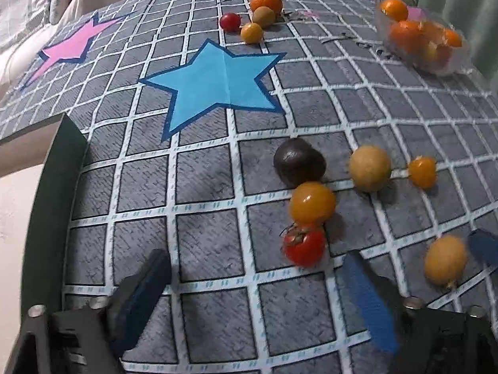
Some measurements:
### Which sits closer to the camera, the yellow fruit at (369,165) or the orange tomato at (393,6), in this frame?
the yellow fruit

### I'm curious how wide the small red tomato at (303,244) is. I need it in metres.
0.020 m

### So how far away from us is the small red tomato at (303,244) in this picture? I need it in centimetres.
10.7 cm

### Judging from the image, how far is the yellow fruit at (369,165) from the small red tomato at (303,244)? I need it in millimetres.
56 mm

